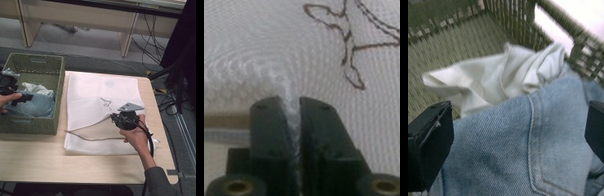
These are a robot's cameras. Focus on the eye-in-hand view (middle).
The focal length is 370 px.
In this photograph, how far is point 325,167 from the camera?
0.08 m

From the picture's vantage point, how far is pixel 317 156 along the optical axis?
7.9 cm

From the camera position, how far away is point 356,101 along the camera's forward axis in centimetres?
21.1

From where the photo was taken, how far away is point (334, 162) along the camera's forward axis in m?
0.08

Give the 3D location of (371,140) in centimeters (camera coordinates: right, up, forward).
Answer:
(3.6, -2.3, 20.3)

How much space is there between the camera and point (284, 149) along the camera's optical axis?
0.258 ft

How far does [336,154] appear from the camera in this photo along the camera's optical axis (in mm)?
78

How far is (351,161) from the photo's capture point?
7.7 cm

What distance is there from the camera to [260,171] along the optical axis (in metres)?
0.07

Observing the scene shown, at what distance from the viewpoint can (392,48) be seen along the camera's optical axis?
223 mm

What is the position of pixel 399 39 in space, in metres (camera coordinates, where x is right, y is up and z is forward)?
(0.055, 0.034, 0.225)

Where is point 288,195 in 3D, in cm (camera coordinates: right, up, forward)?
(-0.3, -2.0, 7.8)
